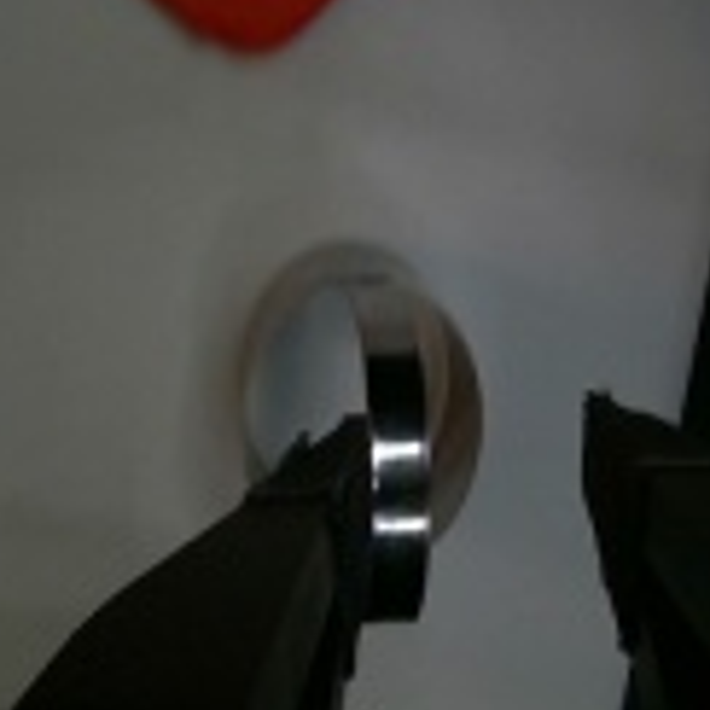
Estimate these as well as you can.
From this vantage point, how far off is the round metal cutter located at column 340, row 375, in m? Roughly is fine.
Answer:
Approximately 0.25m.
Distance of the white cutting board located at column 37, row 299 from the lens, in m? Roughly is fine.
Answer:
Its depth is about 0.24m.
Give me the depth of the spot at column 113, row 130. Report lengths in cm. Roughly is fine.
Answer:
It's 23cm away.
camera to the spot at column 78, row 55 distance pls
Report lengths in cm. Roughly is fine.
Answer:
Somewhere near 23cm.
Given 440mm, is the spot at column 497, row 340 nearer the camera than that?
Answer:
Yes.
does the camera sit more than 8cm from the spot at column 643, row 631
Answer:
Yes.
